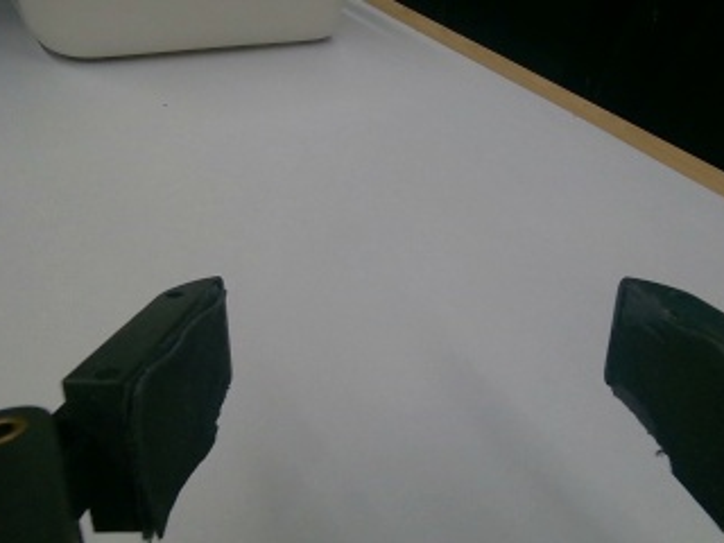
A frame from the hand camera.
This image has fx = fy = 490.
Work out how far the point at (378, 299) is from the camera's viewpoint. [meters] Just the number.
0.221

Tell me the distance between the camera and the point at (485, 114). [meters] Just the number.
0.384

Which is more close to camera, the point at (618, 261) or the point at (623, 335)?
point at (623, 335)

